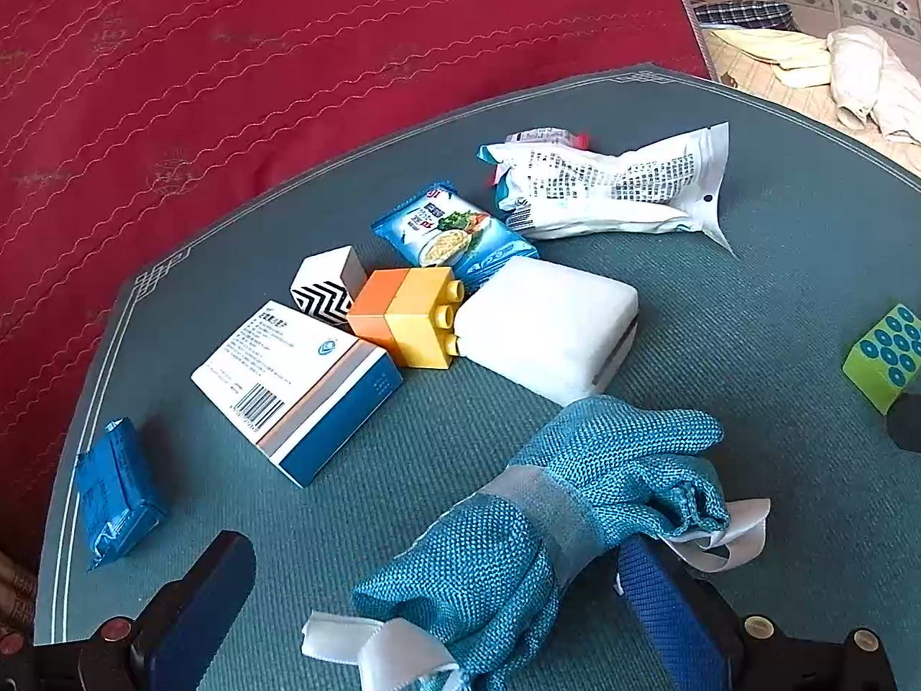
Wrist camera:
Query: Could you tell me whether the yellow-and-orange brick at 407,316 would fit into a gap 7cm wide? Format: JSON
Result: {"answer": true}
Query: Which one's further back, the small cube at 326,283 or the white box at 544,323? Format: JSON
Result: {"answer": "small cube"}
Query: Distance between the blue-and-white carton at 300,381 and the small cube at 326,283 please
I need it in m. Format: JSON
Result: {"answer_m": 0.059}
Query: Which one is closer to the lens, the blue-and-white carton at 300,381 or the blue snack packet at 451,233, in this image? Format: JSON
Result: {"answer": "blue-and-white carton"}
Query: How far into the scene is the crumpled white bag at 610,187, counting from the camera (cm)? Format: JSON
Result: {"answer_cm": 18.8}
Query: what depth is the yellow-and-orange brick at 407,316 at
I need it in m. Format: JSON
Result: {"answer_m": 0.174}
